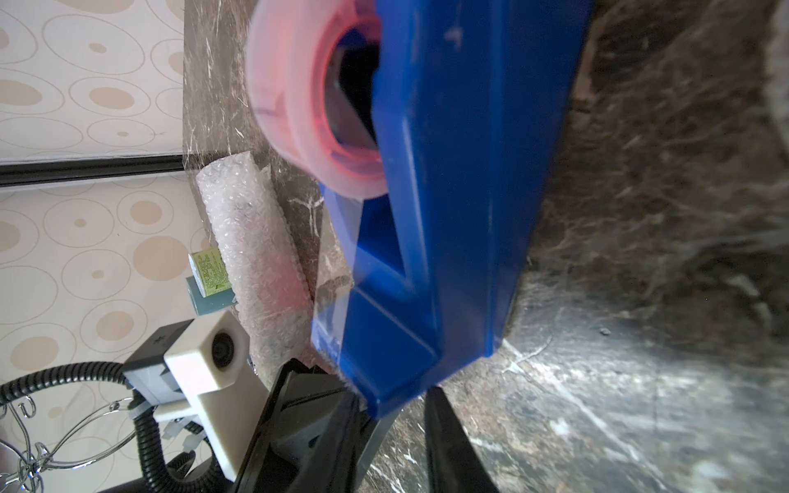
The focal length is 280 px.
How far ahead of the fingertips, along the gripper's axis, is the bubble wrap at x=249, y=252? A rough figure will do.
About 6 in
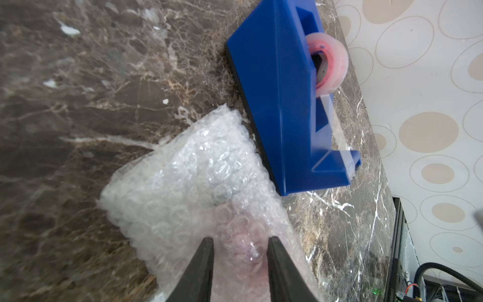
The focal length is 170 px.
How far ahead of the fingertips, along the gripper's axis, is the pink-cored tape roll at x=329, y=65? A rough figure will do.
About 3 in
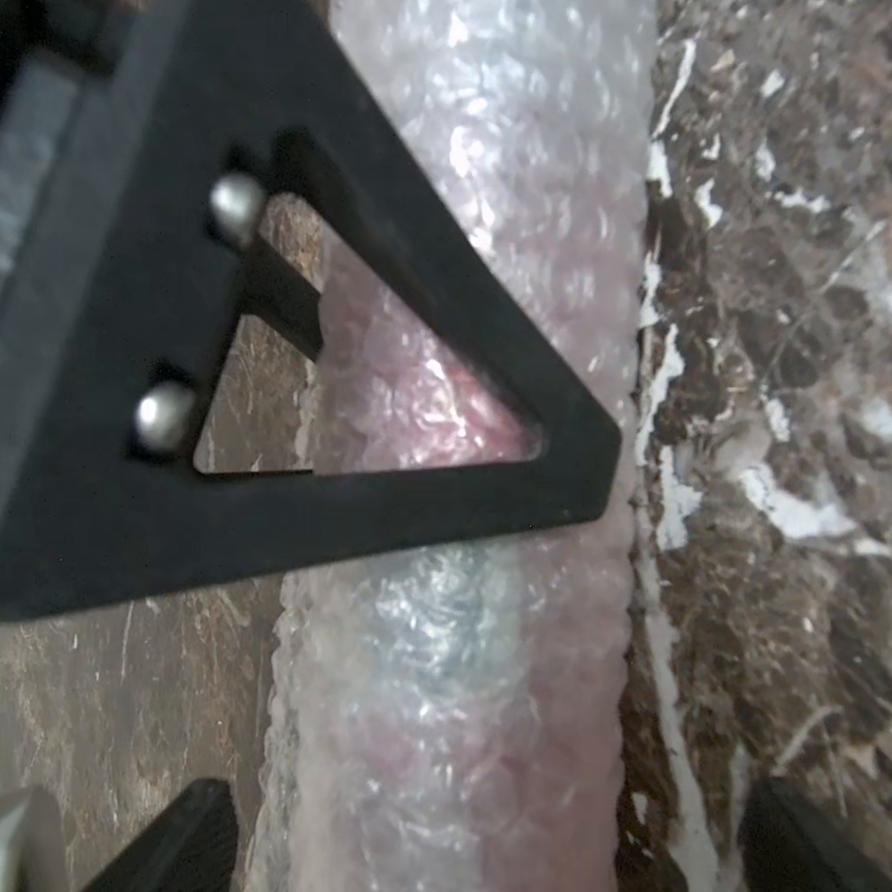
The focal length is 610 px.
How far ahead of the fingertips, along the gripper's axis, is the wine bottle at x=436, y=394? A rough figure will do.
About 1 in
